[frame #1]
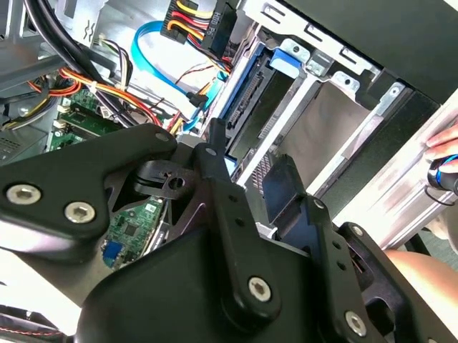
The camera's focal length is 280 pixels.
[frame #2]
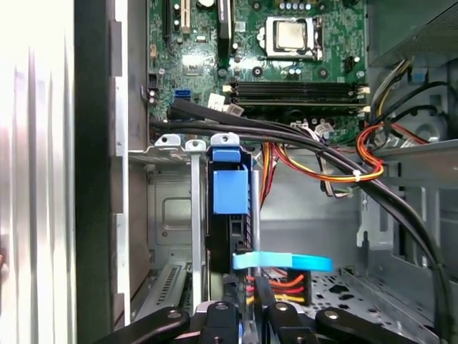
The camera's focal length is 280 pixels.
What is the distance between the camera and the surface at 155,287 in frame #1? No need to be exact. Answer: That's 6 cm.
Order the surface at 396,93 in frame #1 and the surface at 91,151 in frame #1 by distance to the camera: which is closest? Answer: That would be the surface at 91,151 in frame #1.
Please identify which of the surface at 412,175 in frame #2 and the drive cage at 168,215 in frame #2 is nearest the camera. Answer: The surface at 412,175 in frame #2.
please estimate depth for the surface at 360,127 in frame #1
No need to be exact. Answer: I'd say 17 cm.
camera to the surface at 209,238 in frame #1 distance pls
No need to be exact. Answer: About 8 cm.
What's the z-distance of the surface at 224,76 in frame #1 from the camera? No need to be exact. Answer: Roughly 23 cm.
